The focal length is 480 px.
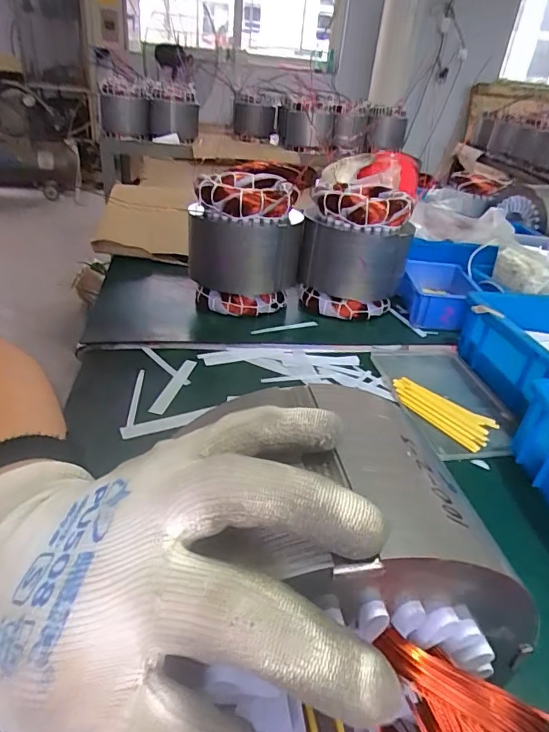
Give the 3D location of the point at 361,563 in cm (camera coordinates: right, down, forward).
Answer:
(2.4, 5.5, 13.3)

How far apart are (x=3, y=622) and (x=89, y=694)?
0.041 meters

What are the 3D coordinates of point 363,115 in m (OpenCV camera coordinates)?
(0.326, -0.915, 1.742)

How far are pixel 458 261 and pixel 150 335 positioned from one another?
19.41 inches

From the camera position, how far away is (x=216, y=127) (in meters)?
2.101

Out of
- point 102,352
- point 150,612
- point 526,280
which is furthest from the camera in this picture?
point 526,280

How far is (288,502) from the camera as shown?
13.0 centimetres

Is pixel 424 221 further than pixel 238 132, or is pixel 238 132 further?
pixel 238 132

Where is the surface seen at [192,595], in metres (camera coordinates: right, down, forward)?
(-0.021, 0.057, 0.120)

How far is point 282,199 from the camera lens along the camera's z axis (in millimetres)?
589

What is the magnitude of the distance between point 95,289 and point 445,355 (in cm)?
198.6

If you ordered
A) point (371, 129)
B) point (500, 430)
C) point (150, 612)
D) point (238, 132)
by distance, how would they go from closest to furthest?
point (150, 612), point (500, 430), point (371, 129), point (238, 132)

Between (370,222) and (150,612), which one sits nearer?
(150,612)

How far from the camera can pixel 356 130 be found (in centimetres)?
180.2

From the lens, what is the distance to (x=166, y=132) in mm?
1574

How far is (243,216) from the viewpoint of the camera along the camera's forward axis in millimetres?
591

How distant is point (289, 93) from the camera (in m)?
1.824

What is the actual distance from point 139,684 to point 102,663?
0.43 inches

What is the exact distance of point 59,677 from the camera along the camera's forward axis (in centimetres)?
12.0

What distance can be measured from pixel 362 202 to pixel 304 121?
1.328 metres

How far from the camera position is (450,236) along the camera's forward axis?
734 mm

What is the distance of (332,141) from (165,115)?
2.196 feet
